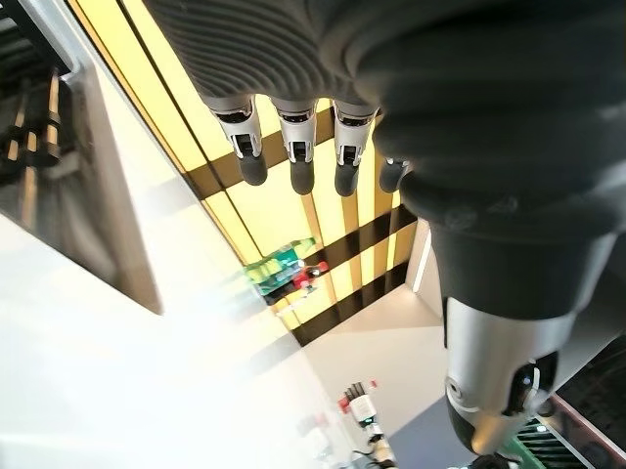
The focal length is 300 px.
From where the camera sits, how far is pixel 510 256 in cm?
7.0

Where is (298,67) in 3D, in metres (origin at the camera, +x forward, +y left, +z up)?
(0.076, 0.005, 0.045)

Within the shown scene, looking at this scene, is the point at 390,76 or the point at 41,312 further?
the point at 41,312

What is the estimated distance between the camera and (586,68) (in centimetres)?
4.7

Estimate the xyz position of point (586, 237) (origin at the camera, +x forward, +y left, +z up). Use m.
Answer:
(0.062, -0.054, 0.003)

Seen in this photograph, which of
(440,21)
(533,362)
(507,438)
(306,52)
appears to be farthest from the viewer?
(507,438)

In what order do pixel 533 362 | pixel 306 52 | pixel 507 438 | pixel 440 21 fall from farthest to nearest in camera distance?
pixel 507 438
pixel 533 362
pixel 306 52
pixel 440 21

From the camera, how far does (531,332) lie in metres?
0.087

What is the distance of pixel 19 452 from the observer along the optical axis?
0.084 meters

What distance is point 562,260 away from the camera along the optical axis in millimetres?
67

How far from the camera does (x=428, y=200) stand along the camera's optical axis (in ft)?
0.233

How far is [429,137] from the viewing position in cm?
6.1

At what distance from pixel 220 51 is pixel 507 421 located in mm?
160

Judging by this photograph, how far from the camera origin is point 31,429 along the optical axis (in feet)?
0.296

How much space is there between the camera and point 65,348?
116mm

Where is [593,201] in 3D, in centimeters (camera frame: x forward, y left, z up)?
(5.8, -5.2, 0.9)

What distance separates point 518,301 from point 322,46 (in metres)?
0.077

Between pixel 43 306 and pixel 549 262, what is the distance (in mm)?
161

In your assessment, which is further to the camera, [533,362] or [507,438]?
[507,438]

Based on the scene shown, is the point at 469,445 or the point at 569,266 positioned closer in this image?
the point at 569,266

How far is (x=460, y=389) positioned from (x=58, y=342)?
153 mm

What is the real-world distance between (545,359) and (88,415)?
159 mm

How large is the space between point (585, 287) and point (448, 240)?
1.37 inches
